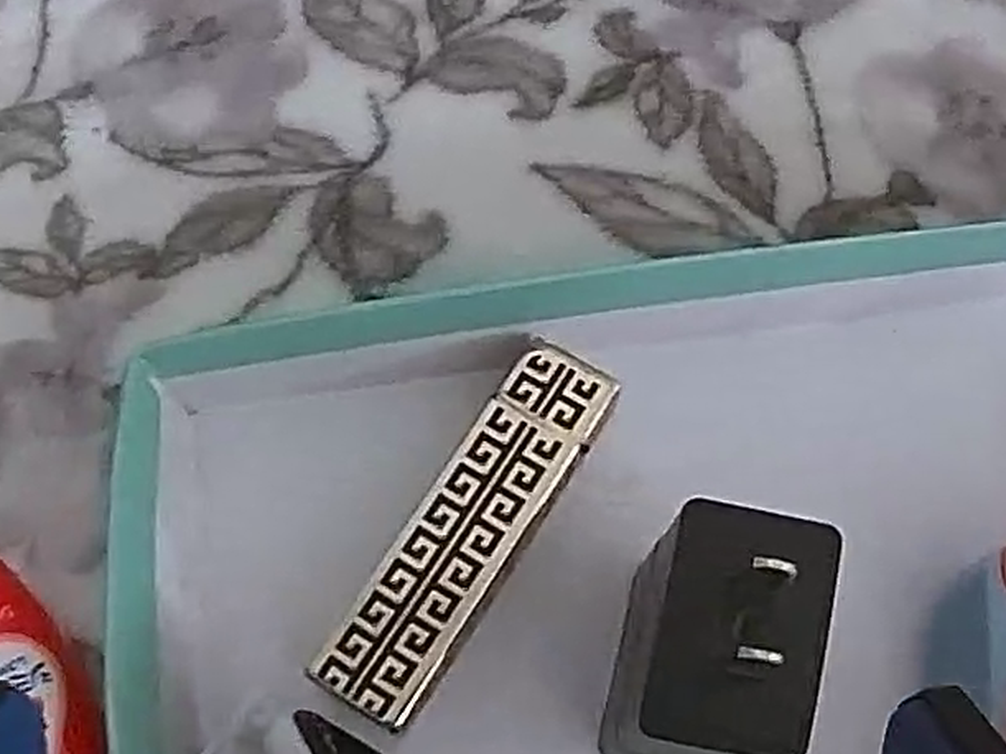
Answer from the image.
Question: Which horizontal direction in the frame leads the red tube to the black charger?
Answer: Right.

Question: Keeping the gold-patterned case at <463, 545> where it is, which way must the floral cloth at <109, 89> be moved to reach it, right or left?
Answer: Right.

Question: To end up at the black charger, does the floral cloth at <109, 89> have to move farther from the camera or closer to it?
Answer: Closer.

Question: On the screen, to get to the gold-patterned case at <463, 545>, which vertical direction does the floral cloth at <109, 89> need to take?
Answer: Down.

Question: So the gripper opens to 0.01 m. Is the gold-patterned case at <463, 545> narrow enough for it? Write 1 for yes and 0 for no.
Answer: 0

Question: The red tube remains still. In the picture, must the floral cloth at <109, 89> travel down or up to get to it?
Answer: Down.

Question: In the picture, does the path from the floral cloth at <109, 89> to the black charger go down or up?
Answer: Down.

